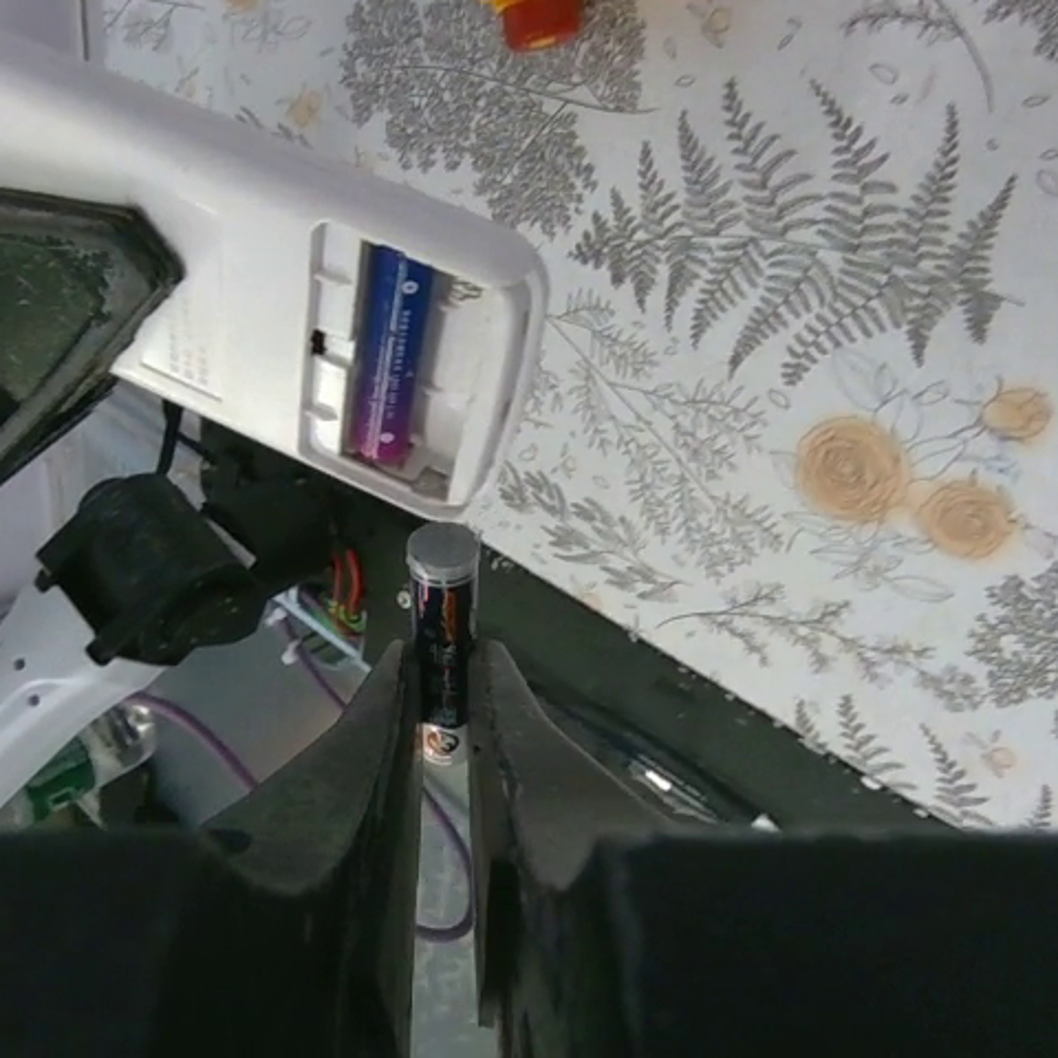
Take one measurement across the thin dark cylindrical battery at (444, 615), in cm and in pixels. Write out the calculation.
True size ≈ 3.6 cm
Endpoints: (444, 523), (444, 763)
Size in pixels = 763 − 523 = 240 px
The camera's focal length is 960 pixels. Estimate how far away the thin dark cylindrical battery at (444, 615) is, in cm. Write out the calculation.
Distance = focal length × true size ÷ size in pixels = 960 × 3.6 ÷ 240 = 14.4 cm
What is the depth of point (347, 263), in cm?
14.3
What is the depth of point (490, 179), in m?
0.397
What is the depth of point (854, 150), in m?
0.302
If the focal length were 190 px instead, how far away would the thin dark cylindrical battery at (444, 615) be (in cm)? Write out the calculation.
Distance = focal length × true size ÷ size in pixels = 190 × 3.6 ÷ 240 = 2.9 cm
